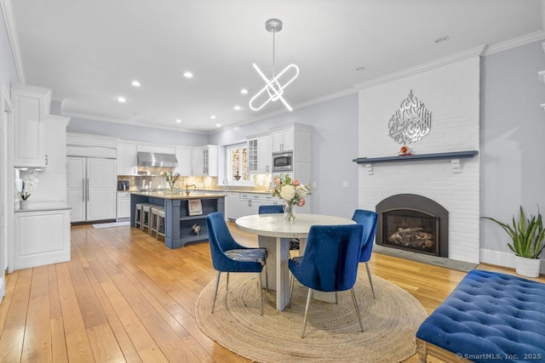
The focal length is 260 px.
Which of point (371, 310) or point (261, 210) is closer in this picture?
point (371, 310)

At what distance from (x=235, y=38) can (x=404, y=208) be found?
11.8ft

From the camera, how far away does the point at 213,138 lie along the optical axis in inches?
365

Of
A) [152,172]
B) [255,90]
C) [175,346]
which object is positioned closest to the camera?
[175,346]

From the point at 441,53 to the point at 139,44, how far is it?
4.12m

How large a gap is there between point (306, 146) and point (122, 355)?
4847 millimetres

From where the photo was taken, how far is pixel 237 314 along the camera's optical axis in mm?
2318

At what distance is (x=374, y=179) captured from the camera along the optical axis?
4684mm

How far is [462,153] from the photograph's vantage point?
360 centimetres

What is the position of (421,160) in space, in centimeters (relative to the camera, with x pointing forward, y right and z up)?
(407, 231, 33)

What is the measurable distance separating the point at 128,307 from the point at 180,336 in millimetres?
777

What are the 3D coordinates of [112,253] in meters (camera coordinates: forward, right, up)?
(4.20, -2.54, -1.15)

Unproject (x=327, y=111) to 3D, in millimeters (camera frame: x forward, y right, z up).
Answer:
(5531, 1153, 1466)

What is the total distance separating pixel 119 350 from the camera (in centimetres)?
182

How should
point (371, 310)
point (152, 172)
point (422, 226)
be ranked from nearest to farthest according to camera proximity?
point (371, 310) < point (422, 226) < point (152, 172)

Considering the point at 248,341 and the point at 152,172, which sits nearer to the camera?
the point at 248,341

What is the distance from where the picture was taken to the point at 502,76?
3.50 meters

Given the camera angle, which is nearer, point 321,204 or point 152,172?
point 321,204

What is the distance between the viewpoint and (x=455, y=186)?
12.5ft

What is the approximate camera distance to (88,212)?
690 cm

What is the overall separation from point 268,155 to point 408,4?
436 cm

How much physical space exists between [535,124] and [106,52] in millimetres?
5663

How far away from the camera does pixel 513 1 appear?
8.63 ft
